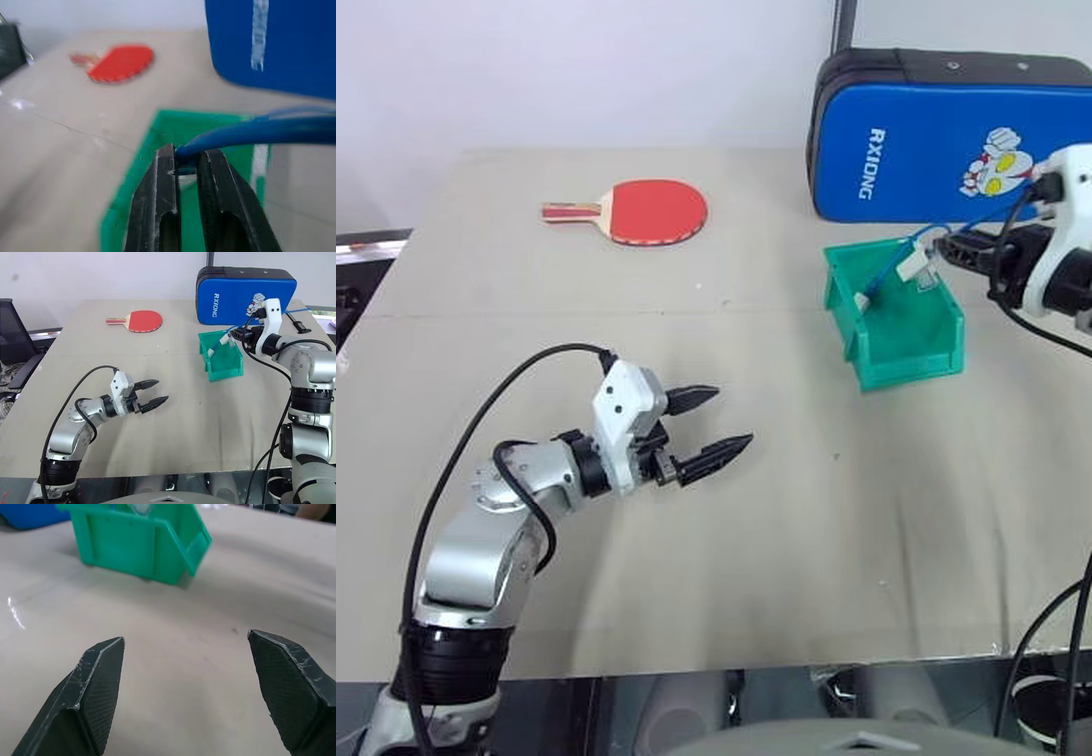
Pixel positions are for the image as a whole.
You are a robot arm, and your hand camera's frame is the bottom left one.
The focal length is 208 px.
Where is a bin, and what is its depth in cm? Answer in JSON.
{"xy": [142, 540], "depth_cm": 23.8}
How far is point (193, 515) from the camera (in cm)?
29.2
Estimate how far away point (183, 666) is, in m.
0.174
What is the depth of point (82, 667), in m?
0.068
